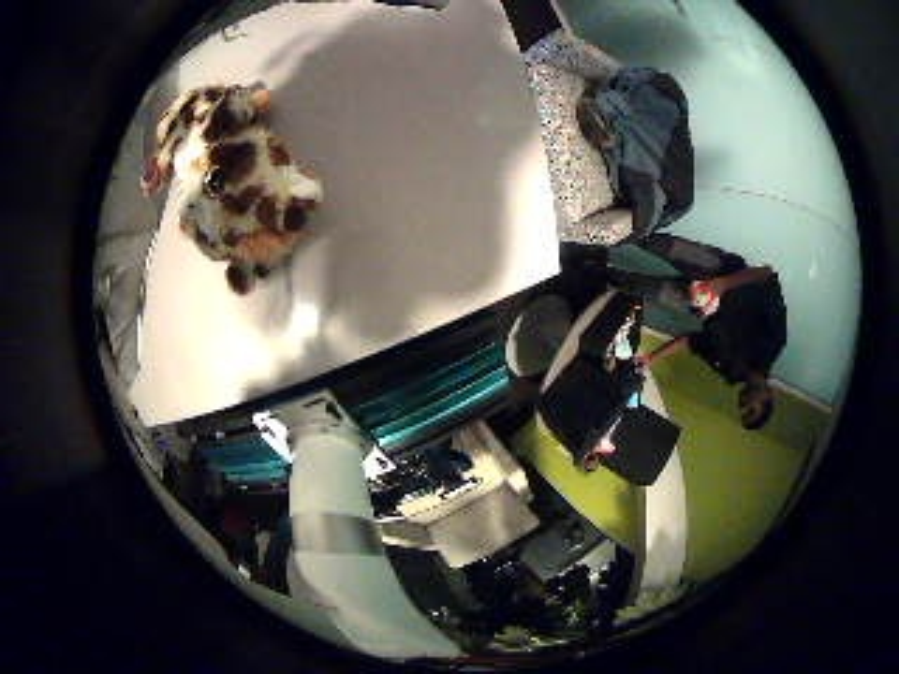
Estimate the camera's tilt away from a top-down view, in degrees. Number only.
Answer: 34
